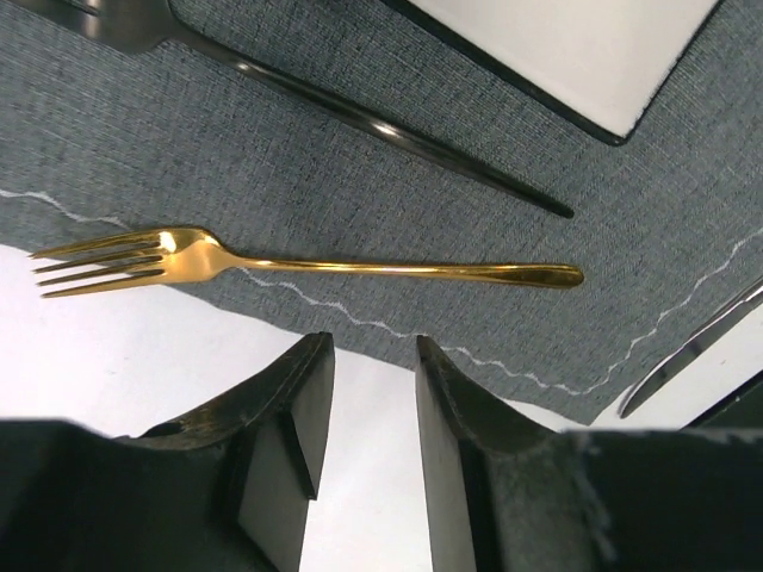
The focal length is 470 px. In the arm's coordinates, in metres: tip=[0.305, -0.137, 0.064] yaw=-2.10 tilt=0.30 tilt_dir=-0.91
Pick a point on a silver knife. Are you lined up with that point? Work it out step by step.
Silver knife: pixel (730, 315)
Where the gripper would land: (362, 255)
Offset right in the picture ≈ 0.192 m
Offset up in the picture ≈ -0.050 m
Picture right, in the arm's axes = (cos(yaw), sin(yaw)) = (cos(-2.10), sin(-2.10)) = (-0.505, -0.863)
Picture up, in the arm's axes = (-sin(yaw), cos(yaw)) = (0.863, -0.505)
Move = offset right · picture right + offset up · picture up = 0.192 · (-0.505, -0.863) + (-0.050) · (0.863, -0.505) = (-0.140, -0.140) m
Goal = tip + move = (0.305, -0.137) + (-0.140, -0.140) = (0.165, -0.277) m
Distance to move = √((-0.140)² + (-0.140)²) = 0.198 m
Lined up (within 0.02 m)? 0.198 ≥ 0.02, so no
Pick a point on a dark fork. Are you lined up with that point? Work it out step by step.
Dark fork: pixel (134, 26)
Where the gripper would land: (362, 255)
Offset right in the picture ≈ -0.065 m
Offset up in the picture ≈ 0.085 m
Picture right, in the arm's axes = (cos(yaw), sin(yaw)) = (cos(-2.10), sin(-2.10)) = (-0.505, -0.863)
Picture up, in the arm's axes = (-sin(yaw), cos(yaw)) = (0.863, -0.505)
Move = offset right · picture right + offset up · picture up = -0.065 · (-0.505, -0.863) + 0.085 · (0.863, -0.505) = (0.106, 0.013) m
Goal = tip + move = (0.305, -0.137) + (0.106, 0.013) = (0.411, -0.124) m
Distance to move = √(0.106² + 0.013²) = 0.107 m
Lined up (within 0.02 m)? 0.107 ≥ 0.02, so no
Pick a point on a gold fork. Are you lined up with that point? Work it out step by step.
Gold fork: pixel (171, 255)
Where the gripper would land: (362, 255)
Offset right in the picture ≈ -0.074 m
Offset up in the picture ≈ 0.008 m
Picture right, in the arm's axes = (cos(yaw), sin(yaw)) = (cos(-2.10), sin(-2.10)) = (-0.505, -0.863)
Picture up, in the arm's axes = (-sin(yaw), cos(yaw)) = (0.863, -0.505)
Move = offset right · picture right + offset up · picture up = -0.074 · (-0.505, -0.863) + 0.008 · (0.863, -0.505) = (0.044, 0.060) m
Goal = tip + move = (0.305, -0.137) + (0.044, 0.060) = (0.349, -0.077) m
Distance to move = √(0.044² + 0.060²) = 0.074 m
Lined up (within 0.02 m)? 0.074 ≥ 0.02, so no
